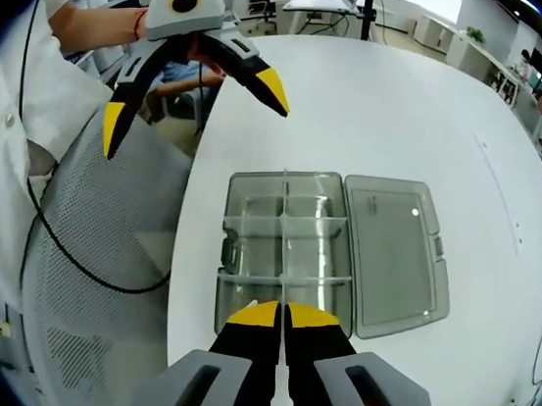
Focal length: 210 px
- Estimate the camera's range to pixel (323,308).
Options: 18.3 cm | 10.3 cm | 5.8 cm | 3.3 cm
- 18.3 cm
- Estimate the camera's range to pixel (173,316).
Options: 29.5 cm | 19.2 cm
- 19.2 cm
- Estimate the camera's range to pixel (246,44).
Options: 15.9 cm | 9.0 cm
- 15.9 cm
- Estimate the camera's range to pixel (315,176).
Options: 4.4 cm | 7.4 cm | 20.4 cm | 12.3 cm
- 20.4 cm
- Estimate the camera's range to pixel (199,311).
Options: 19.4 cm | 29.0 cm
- 19.4 cm
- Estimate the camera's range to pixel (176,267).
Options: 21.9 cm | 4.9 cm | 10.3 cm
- 21.9 cm
